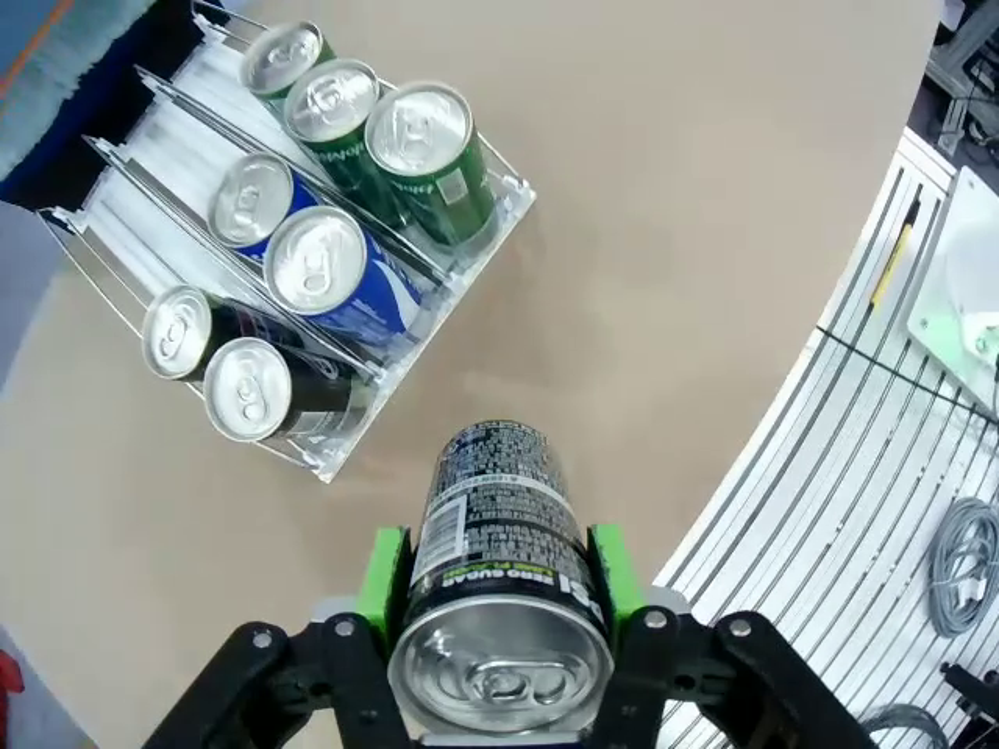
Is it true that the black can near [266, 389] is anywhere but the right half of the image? yes
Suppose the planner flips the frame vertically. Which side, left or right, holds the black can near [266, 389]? left
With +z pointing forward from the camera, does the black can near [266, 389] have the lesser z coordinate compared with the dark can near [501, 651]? no
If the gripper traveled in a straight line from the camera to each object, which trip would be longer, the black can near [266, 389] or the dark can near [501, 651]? the black can
